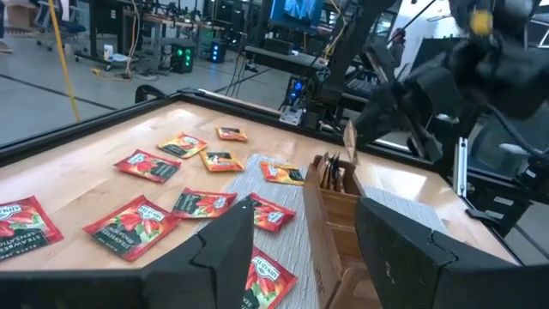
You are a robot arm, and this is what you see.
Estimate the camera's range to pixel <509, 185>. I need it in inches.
I'd say 26.0 in.
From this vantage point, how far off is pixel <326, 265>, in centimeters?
About 28.0 cm from the camera.
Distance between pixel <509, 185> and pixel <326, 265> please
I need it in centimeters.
That's roughly 63.5 cm.
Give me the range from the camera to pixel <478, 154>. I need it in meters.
The depth is 1.067 m.
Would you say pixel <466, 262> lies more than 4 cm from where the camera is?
yes
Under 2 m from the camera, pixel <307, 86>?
yes
